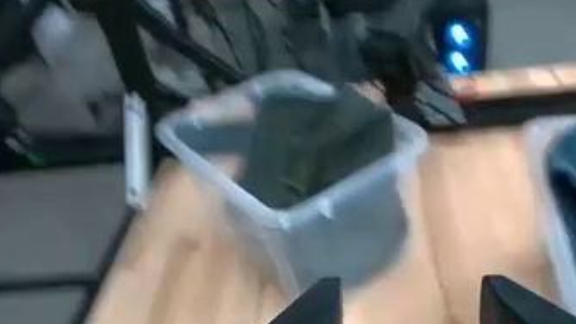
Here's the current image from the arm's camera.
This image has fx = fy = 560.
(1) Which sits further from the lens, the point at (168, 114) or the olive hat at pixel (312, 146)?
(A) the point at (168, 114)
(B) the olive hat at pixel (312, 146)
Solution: (A)
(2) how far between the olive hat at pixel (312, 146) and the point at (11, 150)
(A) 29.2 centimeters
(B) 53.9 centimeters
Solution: (B)
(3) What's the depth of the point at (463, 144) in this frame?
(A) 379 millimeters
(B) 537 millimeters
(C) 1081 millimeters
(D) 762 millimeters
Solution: (D)
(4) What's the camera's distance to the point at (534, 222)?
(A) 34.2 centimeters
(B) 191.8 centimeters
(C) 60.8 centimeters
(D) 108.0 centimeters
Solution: (C)
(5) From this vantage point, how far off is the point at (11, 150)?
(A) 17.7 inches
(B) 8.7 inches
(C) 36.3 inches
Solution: (C)
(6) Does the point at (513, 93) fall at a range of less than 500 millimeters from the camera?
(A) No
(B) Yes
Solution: (A)
